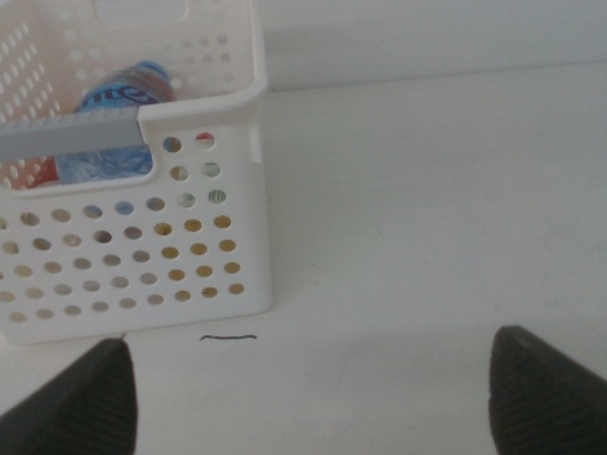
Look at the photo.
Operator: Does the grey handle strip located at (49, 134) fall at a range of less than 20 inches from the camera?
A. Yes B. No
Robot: A
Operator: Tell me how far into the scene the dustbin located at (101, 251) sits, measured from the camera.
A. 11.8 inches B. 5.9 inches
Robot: A
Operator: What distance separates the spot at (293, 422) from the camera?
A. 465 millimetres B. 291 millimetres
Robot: B
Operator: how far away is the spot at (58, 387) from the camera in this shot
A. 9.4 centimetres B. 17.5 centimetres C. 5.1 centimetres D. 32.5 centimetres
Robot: A
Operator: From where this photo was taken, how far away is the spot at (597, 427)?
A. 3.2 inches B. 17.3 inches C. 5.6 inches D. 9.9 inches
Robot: A
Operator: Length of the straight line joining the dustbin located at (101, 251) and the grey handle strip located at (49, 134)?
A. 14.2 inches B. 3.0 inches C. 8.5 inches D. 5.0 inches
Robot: B
